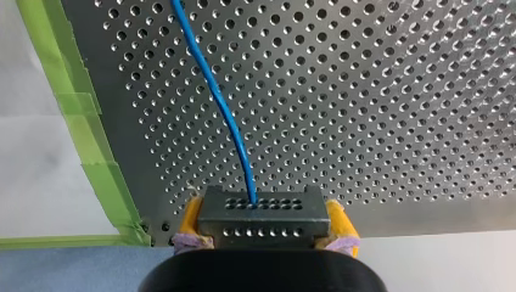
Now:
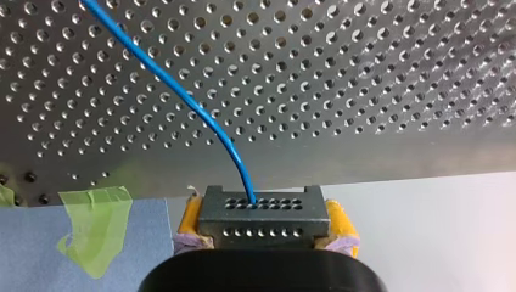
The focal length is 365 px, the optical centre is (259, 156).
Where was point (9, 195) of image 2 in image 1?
[146, 239]
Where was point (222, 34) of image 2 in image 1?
[320, 140]
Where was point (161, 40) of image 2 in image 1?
[275, 143]
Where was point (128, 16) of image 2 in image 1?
[255, 129]
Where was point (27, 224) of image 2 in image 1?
[140, 253]
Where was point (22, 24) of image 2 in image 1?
[184, 135]
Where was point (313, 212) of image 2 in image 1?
on the gripper
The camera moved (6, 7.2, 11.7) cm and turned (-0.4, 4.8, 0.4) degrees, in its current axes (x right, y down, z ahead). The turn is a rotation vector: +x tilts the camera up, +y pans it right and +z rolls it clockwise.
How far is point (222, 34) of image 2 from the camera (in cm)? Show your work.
Same point in image 1: (320, 140)
Lens distortion: small
Corrected for the turn = (320, 140) rotated by (0.4, -4.8, -0.4) degrees = (289, 137)
Disparity in y = 137 - 34 = 103 px
Pixels from centre = 137 - 156 = -19 px
Depth = (focal length * move down - pixels from centre * move ahead) / disparity = (365 * 7.2 - (-19) * 11.7) / 103 = (2628 - (-222.3)) / 103 = 2850.3 / 103 = 27.7 cm
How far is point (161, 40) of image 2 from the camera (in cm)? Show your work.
Same point in image 1: (275, 143)
Lens distortion: small
Corrected for the turn = (275, 143) rotated by (0.4, -4.8, -0.4) degrees = (244, 140)
Disparity in y = 140 - 40 = 100 px
Pixels from centre = 140 - 156 = -16 px
Depth = (focal length * move down - pixels from centre * move ahead) / disparity = (365 * 7.2 - (-16) * 11.7) / 100 = (2628 - (-187.2)) / 100 = 2815.2 / 100 = 28.2 cm
